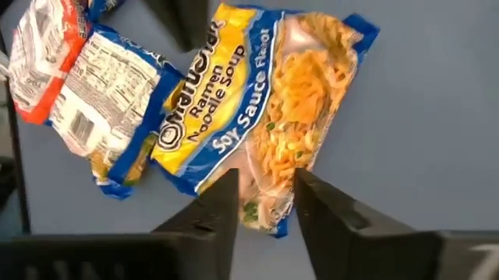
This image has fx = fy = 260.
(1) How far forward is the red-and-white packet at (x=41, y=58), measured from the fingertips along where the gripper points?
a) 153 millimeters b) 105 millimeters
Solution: a
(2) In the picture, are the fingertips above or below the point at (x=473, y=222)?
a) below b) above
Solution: b
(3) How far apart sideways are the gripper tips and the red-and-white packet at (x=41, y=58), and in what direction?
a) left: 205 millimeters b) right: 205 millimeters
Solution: a
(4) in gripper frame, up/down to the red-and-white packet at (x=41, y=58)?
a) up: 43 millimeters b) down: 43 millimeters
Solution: a
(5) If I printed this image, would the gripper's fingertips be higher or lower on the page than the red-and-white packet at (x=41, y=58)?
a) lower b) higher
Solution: a
